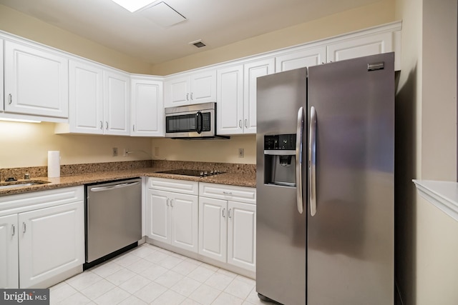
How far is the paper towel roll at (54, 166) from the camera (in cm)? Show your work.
Opposite edges: (53, 150), (53, 178)
Physical size ~ 30.5 cm
Apparent size = 178 - 150 = 28 px
Focal length ~ 220 px
Distance = focal length * physical size / apparent size = 220 * 30.5 / 28 = 239.6 cm
